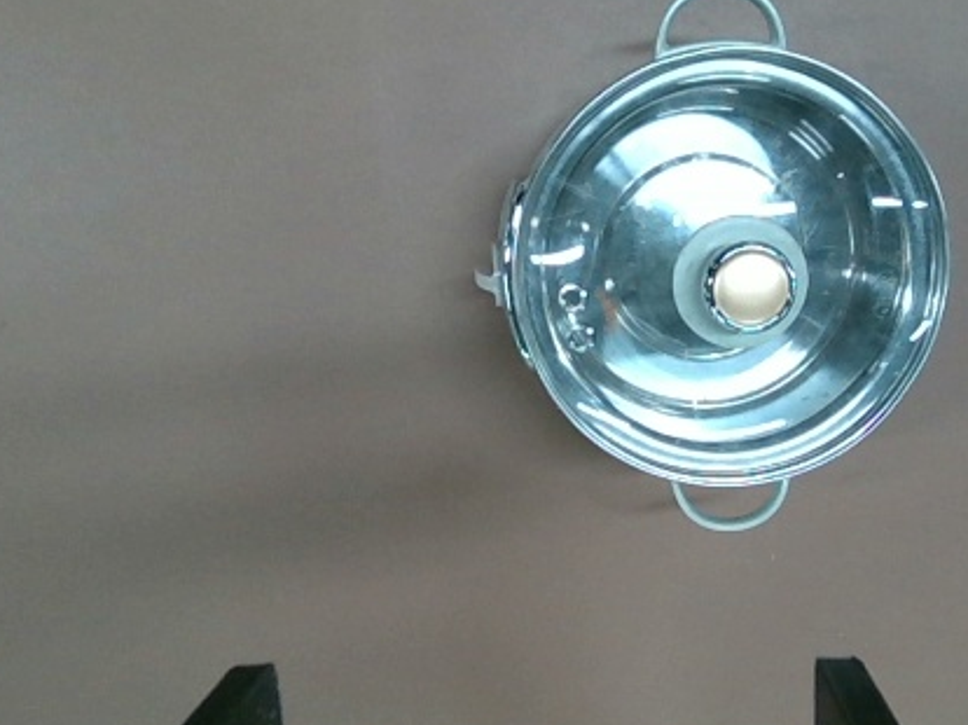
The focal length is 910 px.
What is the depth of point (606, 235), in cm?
57.7
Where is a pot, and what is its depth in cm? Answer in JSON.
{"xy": [714, 274], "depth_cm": 44.1}
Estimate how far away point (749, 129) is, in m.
0.568
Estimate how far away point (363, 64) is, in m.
0.591
